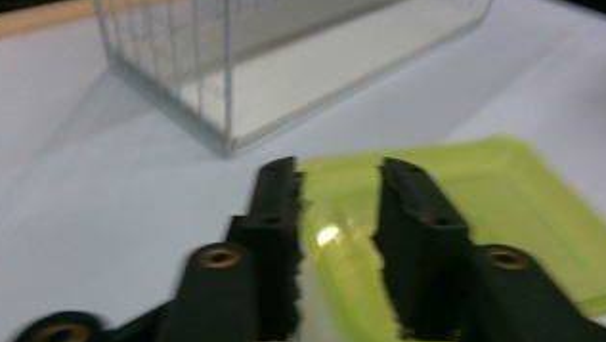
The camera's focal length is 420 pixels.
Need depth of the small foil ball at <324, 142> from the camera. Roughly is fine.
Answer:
No small foil ball visible
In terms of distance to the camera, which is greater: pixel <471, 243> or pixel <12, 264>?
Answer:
Pixel <12, 264>
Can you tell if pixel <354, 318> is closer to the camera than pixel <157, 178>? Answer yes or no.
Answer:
Yes
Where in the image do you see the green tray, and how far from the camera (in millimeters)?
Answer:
<507, 216>, 266 millimeters
